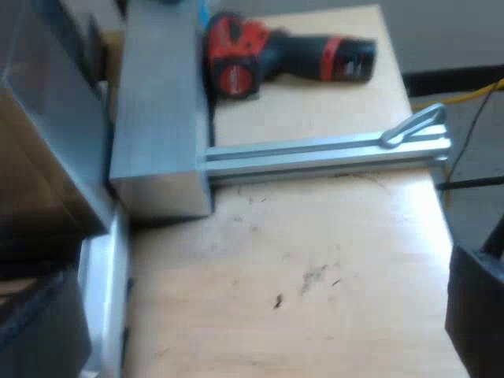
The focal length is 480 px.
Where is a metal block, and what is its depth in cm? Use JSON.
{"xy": [158, 177], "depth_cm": 42.2}
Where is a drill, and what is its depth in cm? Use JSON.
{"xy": [247, 54], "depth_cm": 53.3}
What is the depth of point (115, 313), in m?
0.397
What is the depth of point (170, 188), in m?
0.436
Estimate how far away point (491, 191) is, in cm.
134.5
